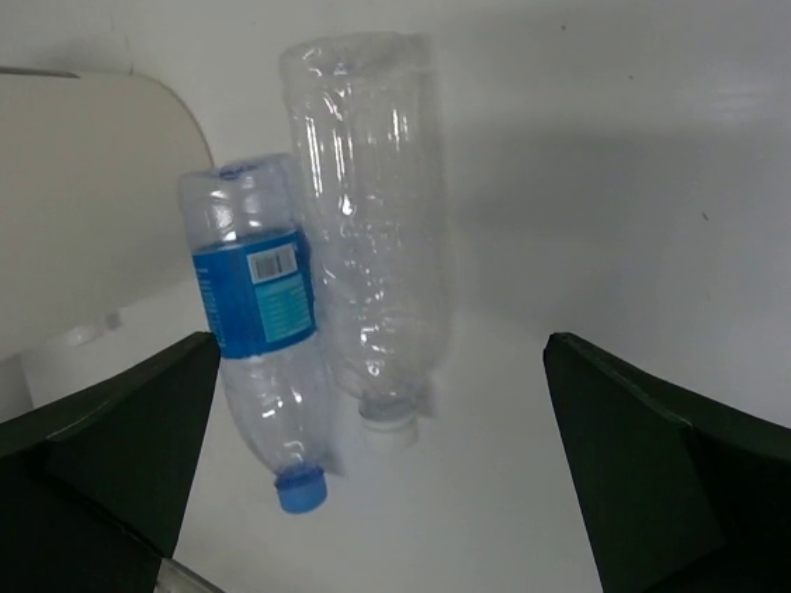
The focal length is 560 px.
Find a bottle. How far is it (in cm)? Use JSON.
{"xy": [247, 242], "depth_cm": 30.4}
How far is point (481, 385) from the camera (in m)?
0.301
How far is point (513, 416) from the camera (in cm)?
29.4
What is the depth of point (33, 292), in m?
0.288
